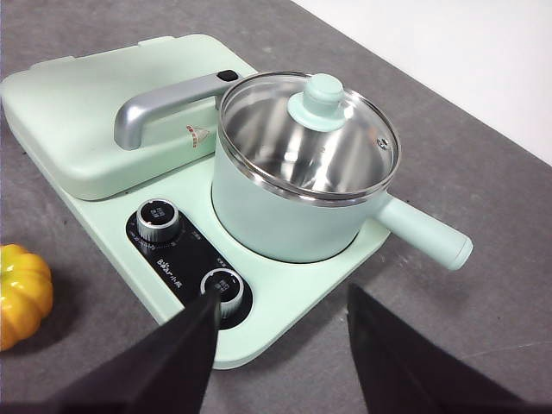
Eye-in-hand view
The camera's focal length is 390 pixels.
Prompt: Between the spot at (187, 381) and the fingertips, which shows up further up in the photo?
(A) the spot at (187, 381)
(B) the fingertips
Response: (B) the fingertips

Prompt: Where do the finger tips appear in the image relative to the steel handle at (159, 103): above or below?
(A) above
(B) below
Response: (B) below

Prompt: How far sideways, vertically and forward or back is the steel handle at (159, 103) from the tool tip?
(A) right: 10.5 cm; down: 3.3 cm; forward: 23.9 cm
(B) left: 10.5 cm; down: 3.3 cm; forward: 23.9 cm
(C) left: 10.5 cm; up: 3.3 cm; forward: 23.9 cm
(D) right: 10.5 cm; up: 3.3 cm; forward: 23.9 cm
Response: (C) left: 10.5 cm; up: 3.3 cm; forward: 23.9 cm

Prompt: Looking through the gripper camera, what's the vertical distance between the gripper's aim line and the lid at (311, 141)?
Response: Up: 0.5 cm

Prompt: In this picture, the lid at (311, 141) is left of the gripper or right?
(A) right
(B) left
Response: (A) right

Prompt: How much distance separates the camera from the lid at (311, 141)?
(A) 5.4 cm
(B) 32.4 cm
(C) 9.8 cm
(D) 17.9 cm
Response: (B) 32.4 cm

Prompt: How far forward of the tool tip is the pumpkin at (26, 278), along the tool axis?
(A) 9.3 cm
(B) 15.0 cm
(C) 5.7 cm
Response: (B) 15.0 cm

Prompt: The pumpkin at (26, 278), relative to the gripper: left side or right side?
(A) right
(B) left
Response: (B) left

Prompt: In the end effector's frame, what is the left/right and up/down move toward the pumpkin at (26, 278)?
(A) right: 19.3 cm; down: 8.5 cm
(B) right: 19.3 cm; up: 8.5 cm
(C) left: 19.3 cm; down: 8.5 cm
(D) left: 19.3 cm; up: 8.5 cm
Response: (C) left: 19.3 cm; down: 8.5 cm

